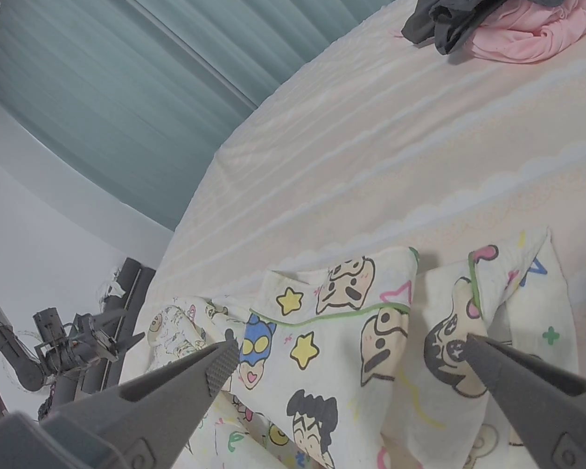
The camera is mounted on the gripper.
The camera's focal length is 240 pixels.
the spot at pixel (429, 56) distance from lens: 9.9 inches
the spot at pixel (526, 171)–the spot at pixel (514, 33) distance: 6.5 inches
nearer the camera, the spot at pixel (514, 33) or the spot at pixel (333, 434): the spot at pixel (333, 434)
lens-to-spot at pixel (216, 269) distance: 16.6 inches
the spot at pixel (510, 111) depth estimate: 4.9 inches
viewer distance to the spot at pixel (526, 171): 4.0 inches
Distance (the spot at pixel (429, 56), the spot at pixel (412, 89)): 3.2 inches
viewer distance to the spot at pixel (412, 89): 9.6 inches
